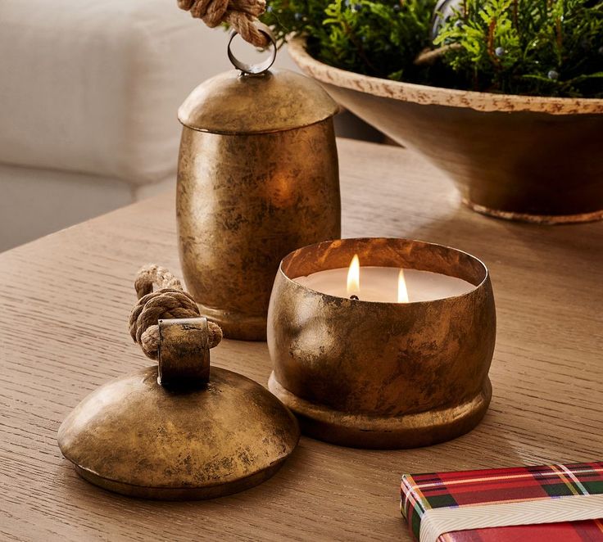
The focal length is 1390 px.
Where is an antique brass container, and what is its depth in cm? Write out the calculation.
Pixel: (252, 187)
Endpoints: (225, 335), (274, 70)
Size in the image = √((274 - 225)² + (335 - 70)²) = 269 px
True size ≈ 17.4 cm
Distance from the camera = focal length × true size / size in the image = 1390 × 17.4 / 269 = 89.9 cm
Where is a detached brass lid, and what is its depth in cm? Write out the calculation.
Pixel: (178, 415)
Endpoints: (86, 397), (297, 440)
Size in the image = √((297 - 86)² + (440 - 397)²) = 215 px
True size ≈ 11.6 cm
Distance from the camera = focal length × true size / size in the image = 1390 × 11.6 / 215 = 75.0 cm
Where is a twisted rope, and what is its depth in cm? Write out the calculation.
Pixel: (161, 308)
Endpoints: (138, 271), (209, 347)
Size in the image = √((209 - 138)² + (347 - 271)²) = 104 px
True size ≈ 6.0 cm
Distance from the camera = focal length × true size / size in the image = 1390 × 6.0 / 104 = 80.2 cm
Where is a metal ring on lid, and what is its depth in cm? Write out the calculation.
Pixel: (254, 66)
Endpoints: (241, 70), (271, 30)
Size in the image = √((271 - 241)² + (70 - 30)²) = 50 px
True size ≈ 3.2 cm
Distance from the camera = focal length × true size / size in the image = 1390 × 3.2 / 50 = 89.0 cm
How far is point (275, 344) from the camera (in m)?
0.80
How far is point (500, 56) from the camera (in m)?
1.03
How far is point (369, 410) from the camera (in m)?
0.78
